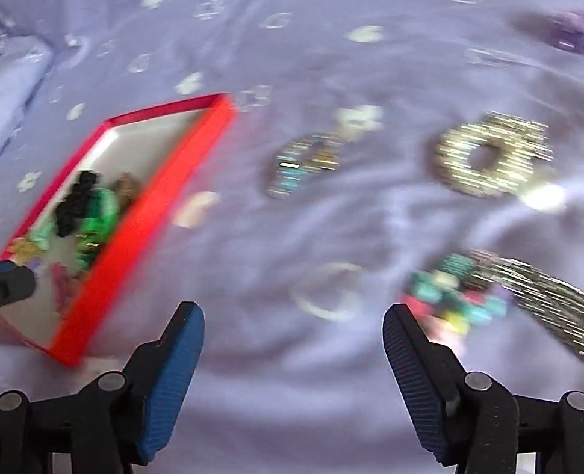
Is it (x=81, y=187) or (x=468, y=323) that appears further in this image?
(x=81, y=187)

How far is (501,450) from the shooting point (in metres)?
0.054

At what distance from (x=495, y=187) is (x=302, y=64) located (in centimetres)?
25.3

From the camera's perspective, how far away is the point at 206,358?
18.8cm

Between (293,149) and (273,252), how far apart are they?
0.101m

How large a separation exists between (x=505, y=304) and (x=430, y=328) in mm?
40

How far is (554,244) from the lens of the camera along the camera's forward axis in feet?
0.543

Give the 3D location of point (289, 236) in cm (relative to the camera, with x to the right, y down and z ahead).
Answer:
(-0.2, 0.0, 23.5)

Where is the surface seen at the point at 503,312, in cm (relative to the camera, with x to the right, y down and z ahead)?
(10.2, 3.8, 15.7)

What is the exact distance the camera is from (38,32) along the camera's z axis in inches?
24.80

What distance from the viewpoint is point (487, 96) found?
246 mm

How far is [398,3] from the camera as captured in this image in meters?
0.372

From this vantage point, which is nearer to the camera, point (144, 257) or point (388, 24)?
point (144, 257)

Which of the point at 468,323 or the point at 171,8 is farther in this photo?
the point at 171,8

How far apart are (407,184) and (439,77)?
0.405 feet

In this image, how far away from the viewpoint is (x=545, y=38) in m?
0.271

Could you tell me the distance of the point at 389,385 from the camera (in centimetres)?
15.1
